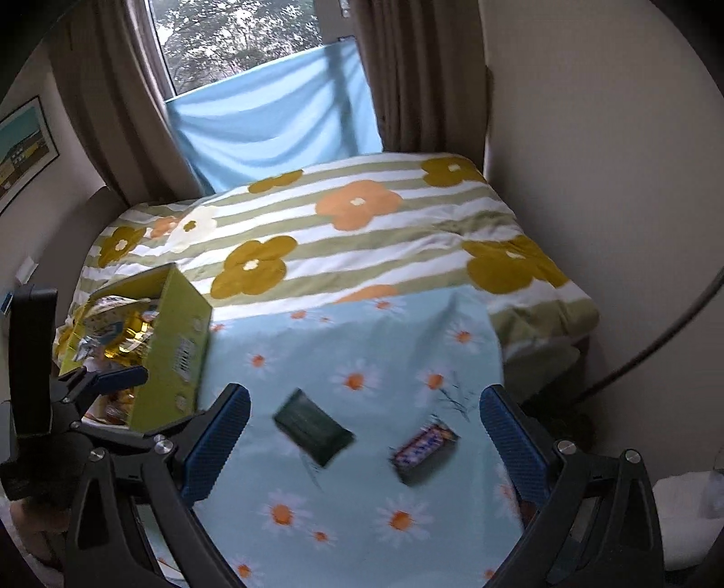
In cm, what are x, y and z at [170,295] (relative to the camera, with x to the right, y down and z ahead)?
(-26.2, -1.9, 31.4)

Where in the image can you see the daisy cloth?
(385,498)

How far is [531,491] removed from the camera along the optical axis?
61 mm

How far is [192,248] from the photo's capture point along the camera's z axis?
0.925m

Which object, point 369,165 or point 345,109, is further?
point 345,109

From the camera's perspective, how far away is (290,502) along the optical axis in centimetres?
25.1

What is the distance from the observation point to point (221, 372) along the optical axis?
37.0 cm

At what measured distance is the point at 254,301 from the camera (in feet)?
2.318

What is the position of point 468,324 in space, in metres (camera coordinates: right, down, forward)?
(0.142, 0.020, 0.354)

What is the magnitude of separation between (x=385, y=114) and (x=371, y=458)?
1279mm

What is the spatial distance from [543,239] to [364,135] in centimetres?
102.5

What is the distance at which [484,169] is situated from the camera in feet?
3.721

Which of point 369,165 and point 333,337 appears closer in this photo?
point 333,337

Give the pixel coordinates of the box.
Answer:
(177,344)

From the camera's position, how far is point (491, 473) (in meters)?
0.233

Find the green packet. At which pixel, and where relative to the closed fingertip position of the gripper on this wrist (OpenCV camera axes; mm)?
[313, 428], offset (-58, 104, 173)

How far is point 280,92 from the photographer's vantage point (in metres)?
1.022

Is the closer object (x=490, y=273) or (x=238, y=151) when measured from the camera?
(x=490, y=273)

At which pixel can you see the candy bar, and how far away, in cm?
(423, 446), 25.8 cm

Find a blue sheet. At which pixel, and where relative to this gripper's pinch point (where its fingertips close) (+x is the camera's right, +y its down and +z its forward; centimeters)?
(276, 118), offset (-44.1, -101.7, 100.2)

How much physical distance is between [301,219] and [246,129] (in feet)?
2.664

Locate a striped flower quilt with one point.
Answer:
(353, 235)

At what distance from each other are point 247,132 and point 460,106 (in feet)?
3.536
